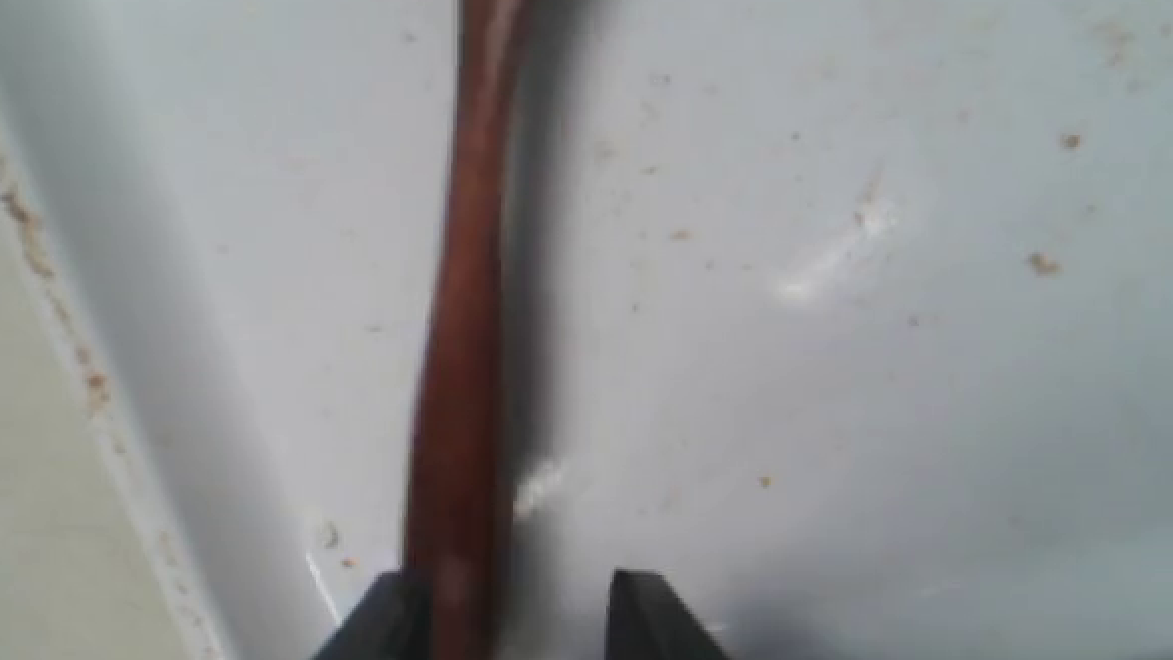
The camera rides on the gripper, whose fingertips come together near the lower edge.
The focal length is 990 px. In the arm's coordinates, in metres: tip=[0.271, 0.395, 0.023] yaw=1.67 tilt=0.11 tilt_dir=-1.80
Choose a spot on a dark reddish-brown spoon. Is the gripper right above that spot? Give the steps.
Dark reddish-brown spoon: pixel (455, 526)
Where the gripper would land: (543, 523)
Offset right in the picture ≈ -0.012 m
Offset up in the picture ≈ 0.002 m
Picture right, in the arm's axes = (cos(yaw), sin(yaw)) = (cos(1.67), sin(1.67)) = (-0.099, 0.995)
Picture up, in the arm's axes = (-sin(yaw), cos(yaw)) = (-0.995, -0.099)
Move = offset right · picture right + offset up · picture up = -0.012 · (-0.099, 0.995) + 0.002 · (-0.995, -0.099) = (-0.001, -0.012) m
Target = tip + move = (0.271, 0.395) + (-0.001, -0.012) = (0.270, 0.383) m
Distance to move = √((-0.001)² + (-0.012)²) = 0.012 m
Lined up (within 0.02 m)? 0.012 < 0.02, so yes
